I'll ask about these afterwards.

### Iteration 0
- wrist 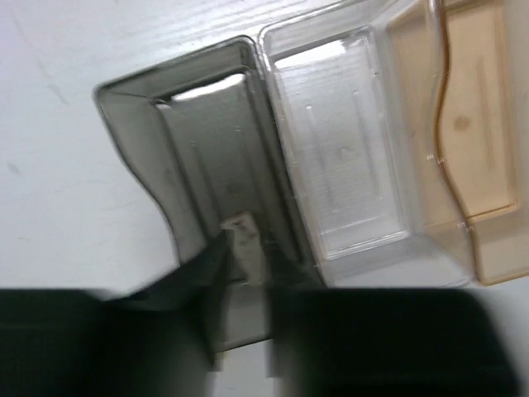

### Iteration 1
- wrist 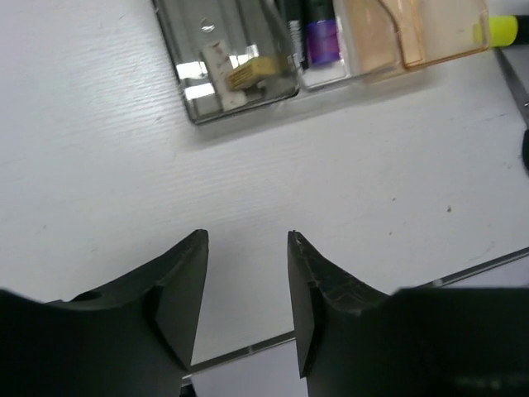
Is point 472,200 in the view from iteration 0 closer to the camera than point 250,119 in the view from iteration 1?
Yes
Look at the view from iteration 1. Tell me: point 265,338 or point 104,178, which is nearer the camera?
Point 104,178
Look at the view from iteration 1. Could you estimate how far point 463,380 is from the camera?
About 0.029 m
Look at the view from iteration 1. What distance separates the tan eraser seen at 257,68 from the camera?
About 0.238 m
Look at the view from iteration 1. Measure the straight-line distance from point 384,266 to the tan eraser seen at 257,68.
About 0.231 m
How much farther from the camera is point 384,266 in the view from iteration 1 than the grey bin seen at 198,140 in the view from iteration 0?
0.114 m
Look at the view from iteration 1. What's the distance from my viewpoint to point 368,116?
About 0.308 m
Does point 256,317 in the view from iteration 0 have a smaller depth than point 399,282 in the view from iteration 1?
Yes
